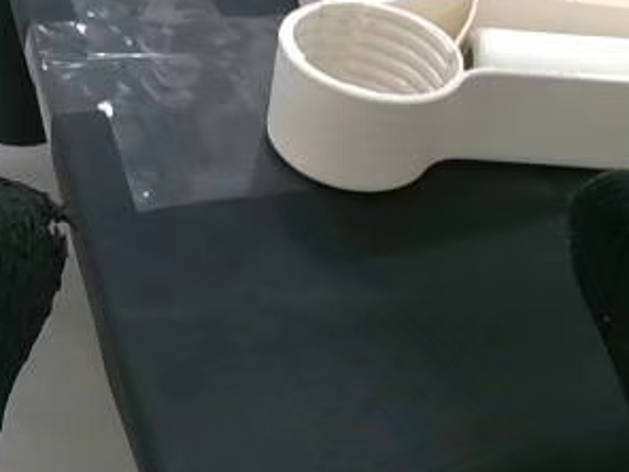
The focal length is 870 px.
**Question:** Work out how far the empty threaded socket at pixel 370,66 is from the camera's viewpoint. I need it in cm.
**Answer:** 26.8 cm

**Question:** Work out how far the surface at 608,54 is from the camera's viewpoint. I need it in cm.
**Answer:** 27.9 cm

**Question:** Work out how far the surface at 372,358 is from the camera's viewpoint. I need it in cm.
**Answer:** 22.0 cm

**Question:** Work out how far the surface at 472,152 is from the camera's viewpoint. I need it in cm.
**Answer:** 27.0 cm

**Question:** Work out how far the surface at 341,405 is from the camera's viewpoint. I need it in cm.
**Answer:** 20.8 cm

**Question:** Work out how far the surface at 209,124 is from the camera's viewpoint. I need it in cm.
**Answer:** 27.5 cm

